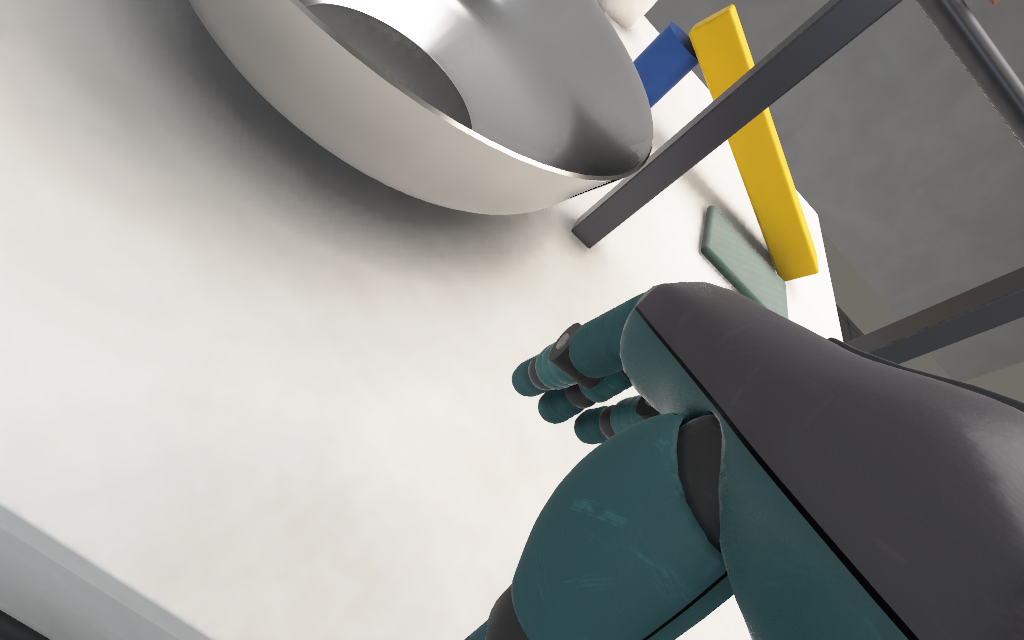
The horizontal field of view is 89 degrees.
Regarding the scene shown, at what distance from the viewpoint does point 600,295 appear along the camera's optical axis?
443mm

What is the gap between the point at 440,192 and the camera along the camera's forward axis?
0.929ft

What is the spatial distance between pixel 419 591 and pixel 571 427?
14.6 centimetres

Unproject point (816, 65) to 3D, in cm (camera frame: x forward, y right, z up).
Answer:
(33.0, 19.1, 16.0)

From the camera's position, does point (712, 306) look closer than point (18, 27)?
Yes

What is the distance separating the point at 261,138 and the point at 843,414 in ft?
1.058

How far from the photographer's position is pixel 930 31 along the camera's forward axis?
11.772 ft

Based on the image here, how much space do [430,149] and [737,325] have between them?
190mm

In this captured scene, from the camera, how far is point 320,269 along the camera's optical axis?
0.931 feet

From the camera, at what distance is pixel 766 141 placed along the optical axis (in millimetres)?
651

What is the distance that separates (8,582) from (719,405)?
0.649 metres

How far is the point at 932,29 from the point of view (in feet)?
11.740

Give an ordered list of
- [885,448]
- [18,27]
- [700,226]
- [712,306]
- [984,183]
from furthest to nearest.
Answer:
[984,183] > [700,226] > [18,27] > [712,306] > [885,448]

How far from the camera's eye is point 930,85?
3761 millimetres

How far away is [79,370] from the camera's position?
197mm

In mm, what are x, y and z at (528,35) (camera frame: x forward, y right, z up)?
(470, 15, 255)

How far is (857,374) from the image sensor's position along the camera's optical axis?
0.224ft

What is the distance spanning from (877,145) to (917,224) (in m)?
0.792

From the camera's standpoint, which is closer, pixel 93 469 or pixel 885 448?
pixel 885 448

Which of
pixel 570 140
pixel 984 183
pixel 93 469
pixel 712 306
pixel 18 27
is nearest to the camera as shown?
pixel 712 306

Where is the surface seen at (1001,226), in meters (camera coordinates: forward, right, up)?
(4.134, 3.851, 0.736)

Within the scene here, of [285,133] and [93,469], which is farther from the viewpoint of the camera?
[285,133]

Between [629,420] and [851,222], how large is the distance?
524.1cm
